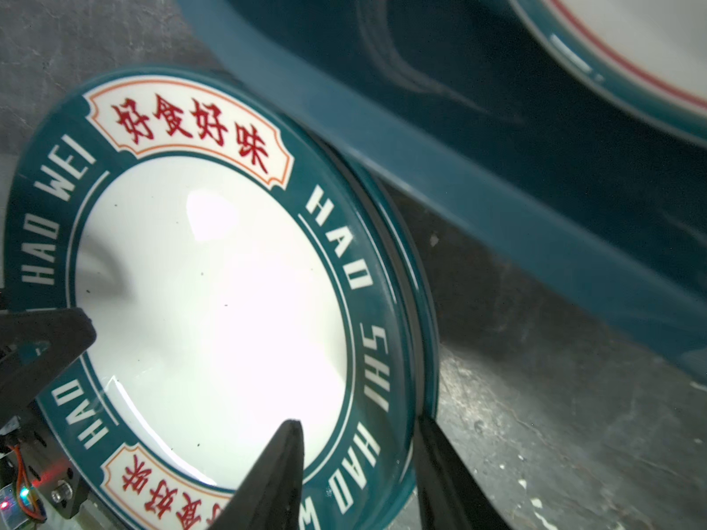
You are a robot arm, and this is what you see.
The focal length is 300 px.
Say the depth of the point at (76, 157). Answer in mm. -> Around 123 mm.
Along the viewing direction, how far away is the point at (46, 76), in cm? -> 17.0 cm.
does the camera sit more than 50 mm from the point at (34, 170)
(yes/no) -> Yes.
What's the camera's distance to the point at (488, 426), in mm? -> Roughly 122 mm from the viewpoint.
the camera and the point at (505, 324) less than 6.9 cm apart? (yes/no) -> No.
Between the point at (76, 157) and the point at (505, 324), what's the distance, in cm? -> It's about 18.4 cm.
